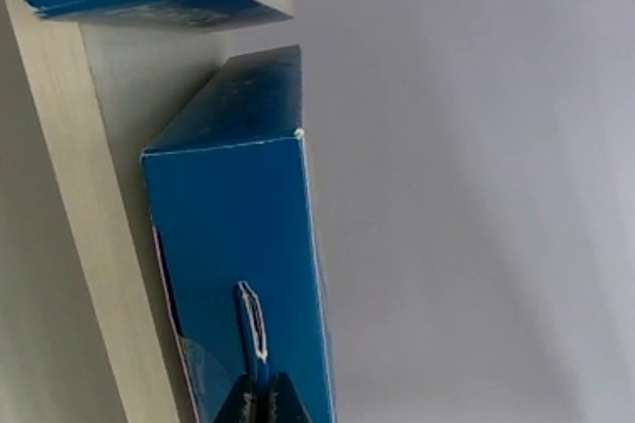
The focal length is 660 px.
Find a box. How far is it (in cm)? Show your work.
Location: (228, 168)
Opposite edges: (161, 259), (315, 243)
Size in the image = sqrt((315 - 161)^2 + (259 - 243)^2) = 155 px
Actual size: about 3.3 cm
Depth = focal length * actual size / size in the image = 660 * 3.3 / 155 = 14.1 cm
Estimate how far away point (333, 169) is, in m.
0.456
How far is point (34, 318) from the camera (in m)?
0.232
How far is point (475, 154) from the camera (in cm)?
44.4
